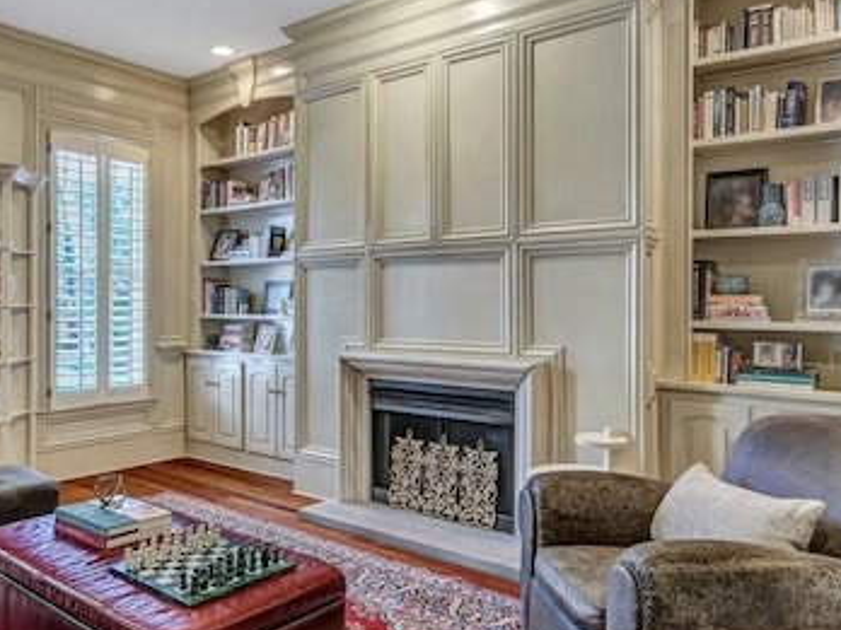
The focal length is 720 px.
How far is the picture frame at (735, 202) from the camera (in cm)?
342.7
